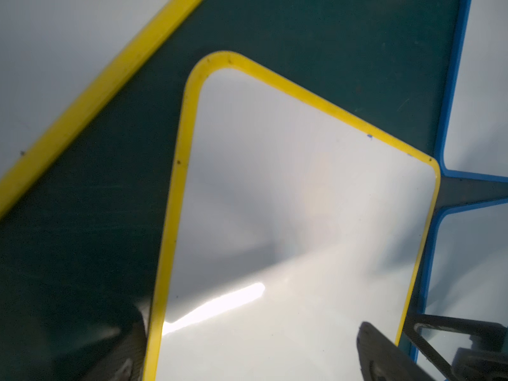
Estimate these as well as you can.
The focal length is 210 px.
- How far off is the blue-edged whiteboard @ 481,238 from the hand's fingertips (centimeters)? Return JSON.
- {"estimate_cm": 29.2}
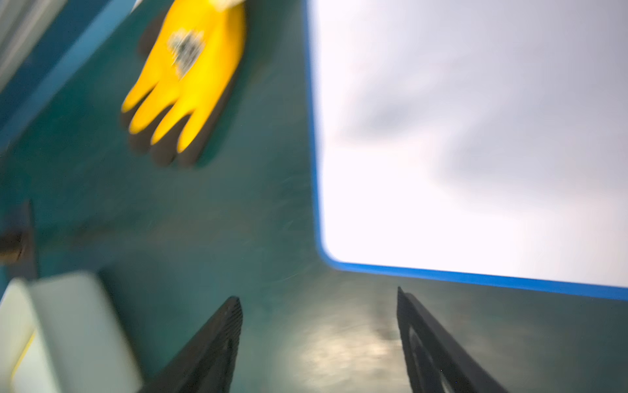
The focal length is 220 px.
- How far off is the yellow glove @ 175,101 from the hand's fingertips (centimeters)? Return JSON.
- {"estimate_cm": 22.1}
